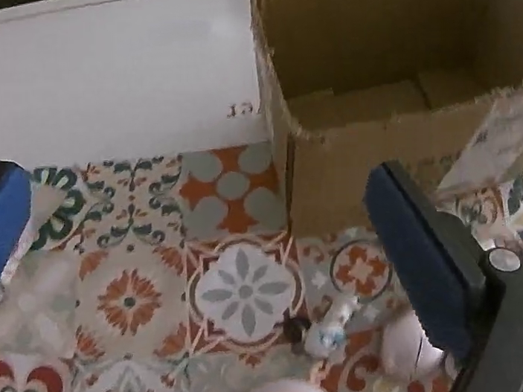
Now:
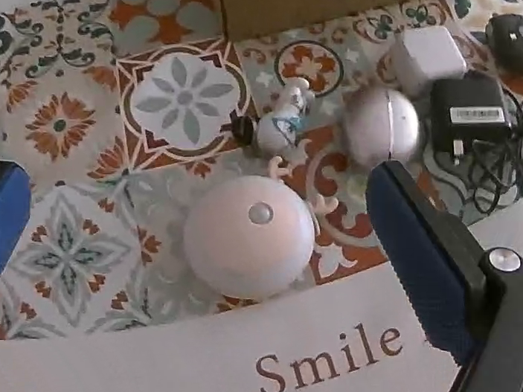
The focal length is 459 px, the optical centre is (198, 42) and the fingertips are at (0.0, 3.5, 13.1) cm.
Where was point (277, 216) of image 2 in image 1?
out of view
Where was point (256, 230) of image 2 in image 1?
out of view
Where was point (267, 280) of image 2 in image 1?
out of view
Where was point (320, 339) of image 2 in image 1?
out of view
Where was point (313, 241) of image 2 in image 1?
out of view
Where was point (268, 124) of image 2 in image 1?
[315, 337]
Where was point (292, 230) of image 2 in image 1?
out of view
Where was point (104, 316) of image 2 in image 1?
out of view
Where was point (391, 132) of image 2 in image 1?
[419, 346]
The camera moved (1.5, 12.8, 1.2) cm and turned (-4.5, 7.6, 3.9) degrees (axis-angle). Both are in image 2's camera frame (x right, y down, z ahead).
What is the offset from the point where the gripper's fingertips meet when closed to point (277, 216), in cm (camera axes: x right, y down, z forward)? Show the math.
Same point in image 1: out of view, so can't triangulate
Estimated depth ~ 22.6 cm
Right of the camera ~ 4.2 cm
Down from the camera ~ 9.1 cm
Offset = (right, down, depth) - fingertips = (4.2, 9.1, 22.6) - (0.0, 3.5, 13.1) = (4.2, 5.6, 9.5) cm
Between the fingers? no
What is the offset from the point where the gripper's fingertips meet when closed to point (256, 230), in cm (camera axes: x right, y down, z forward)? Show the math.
Same point in image 1: out of view, so can't triangulate
Estimated depth ~ 22.2 cm
Right of the camera ~ 3.0 cm
Down from the camera ~ 9.7 cm
Offset = (right, down, depth) - fingertips = (3.0, 9.7, 22.2) - (0.0, 3.5, 13.1) = (3.0, 6.2, 9.1) cm
Between the fingers? no
